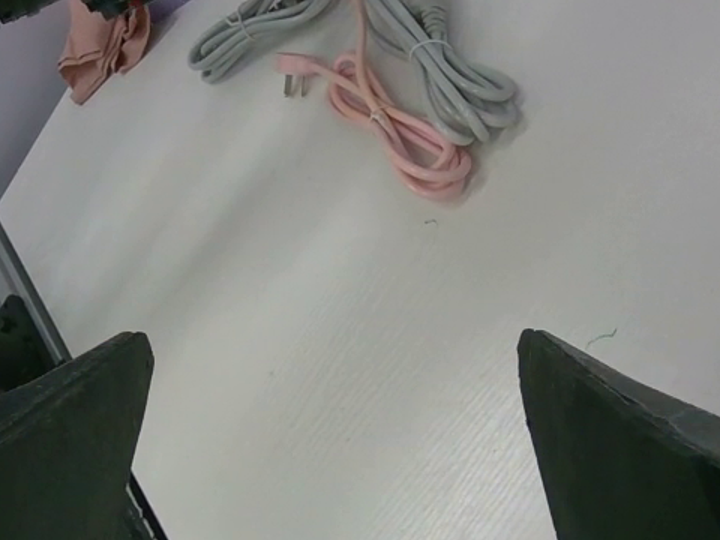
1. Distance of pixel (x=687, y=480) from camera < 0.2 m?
Yep.
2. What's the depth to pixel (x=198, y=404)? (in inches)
20.0 in or so.
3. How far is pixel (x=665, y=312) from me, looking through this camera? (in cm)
It's 33.3 cm away.
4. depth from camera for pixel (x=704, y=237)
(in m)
Roughly 0.334 m from the viewpoint.
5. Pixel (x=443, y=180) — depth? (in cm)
Its depth is about 41.5 cm.
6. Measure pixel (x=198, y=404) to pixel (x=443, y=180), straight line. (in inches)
Close to 10.2 in.
